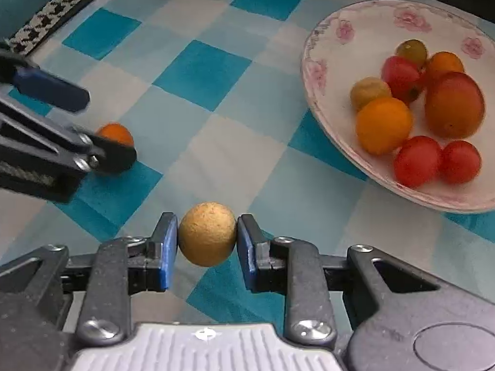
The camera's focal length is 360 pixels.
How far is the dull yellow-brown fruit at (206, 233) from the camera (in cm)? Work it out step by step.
Real size ≈ 2.6 cm
Endpoints: (206, 201), (206, 267)
Size in the image = 267 − 201 = 66 px
Depth = focal length × real size / size in the image = 360 × 2.6 / 66 = 14.2 cm
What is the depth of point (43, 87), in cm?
19.9
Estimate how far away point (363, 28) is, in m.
0.25
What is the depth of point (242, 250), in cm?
11.5
